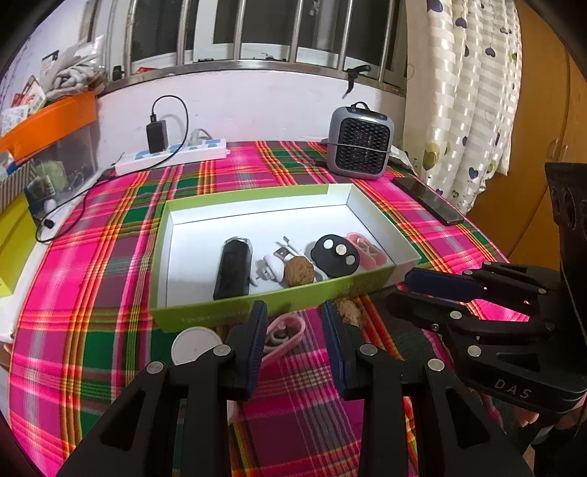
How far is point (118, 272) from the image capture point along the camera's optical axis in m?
0.19

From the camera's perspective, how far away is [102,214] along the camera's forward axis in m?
0.26

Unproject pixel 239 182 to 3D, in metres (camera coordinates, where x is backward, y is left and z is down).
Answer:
(-0.347, 0.087, -0.108)

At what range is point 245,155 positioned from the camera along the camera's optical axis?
1.481 feet

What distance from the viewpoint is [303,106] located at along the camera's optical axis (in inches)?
20.13

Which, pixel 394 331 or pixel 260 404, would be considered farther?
pixel 394 331

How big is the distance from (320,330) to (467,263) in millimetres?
250

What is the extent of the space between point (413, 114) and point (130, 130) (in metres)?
0.74

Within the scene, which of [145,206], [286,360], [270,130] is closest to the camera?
[286,360]

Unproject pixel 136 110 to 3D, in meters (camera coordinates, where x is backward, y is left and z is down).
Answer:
(-0.374, 0.385, -0.339)

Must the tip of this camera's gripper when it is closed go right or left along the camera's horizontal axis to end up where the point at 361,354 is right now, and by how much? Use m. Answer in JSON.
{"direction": "right", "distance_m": 0.026}

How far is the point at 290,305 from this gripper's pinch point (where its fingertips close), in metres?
0.04

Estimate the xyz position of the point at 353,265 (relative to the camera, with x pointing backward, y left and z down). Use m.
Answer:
(-0.211, -0.058, 0.016)

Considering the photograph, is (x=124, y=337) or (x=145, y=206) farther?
(x=145, y=206)

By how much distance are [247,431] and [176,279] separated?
147mm

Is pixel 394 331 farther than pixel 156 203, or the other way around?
pixel 156 203

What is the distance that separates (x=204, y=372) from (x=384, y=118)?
42.8 centimetres

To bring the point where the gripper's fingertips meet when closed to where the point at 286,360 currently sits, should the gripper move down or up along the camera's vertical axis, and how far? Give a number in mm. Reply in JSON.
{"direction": "down", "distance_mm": 47}

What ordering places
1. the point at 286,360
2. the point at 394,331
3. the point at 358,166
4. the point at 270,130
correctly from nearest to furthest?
the point at 286,360
the point at 394,331
the point at 358,166
the point at 270,130

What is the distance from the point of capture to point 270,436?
0.356ft

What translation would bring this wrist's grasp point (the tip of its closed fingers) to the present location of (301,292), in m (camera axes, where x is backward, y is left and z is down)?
(-0.033, -0.006, -0.003)

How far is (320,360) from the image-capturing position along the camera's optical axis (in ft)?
0.51

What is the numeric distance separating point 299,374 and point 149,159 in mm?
466

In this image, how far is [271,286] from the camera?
0.20 meters

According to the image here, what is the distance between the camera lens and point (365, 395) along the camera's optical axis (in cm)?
6.4

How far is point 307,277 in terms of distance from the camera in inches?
7.29

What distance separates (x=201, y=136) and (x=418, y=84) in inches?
22.55
